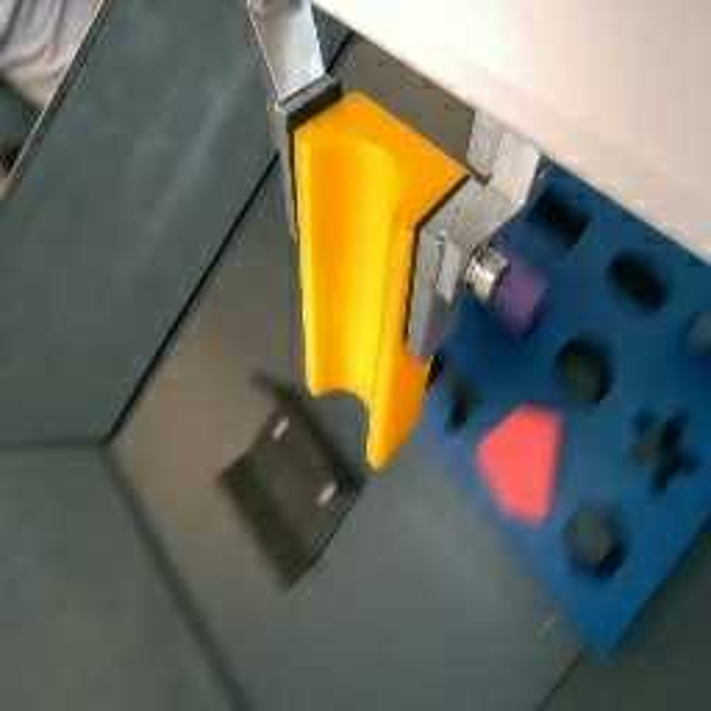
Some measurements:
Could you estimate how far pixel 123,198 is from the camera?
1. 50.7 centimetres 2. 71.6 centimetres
1
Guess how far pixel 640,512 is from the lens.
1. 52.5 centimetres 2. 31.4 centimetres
2
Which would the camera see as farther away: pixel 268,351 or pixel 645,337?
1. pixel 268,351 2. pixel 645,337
1
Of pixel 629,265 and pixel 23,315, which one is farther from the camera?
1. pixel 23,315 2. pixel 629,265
1
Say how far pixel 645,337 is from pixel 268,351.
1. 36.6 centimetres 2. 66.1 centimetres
1
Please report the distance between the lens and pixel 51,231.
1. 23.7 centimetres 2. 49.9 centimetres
2
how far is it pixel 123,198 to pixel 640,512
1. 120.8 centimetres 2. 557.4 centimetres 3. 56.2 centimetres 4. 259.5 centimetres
3
